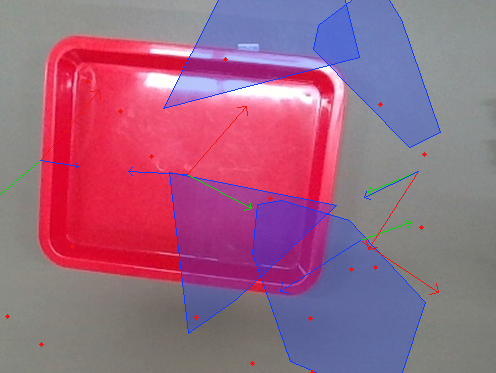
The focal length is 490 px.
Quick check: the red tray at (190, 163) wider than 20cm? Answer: Yep.
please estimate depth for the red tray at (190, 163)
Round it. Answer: 57cm.
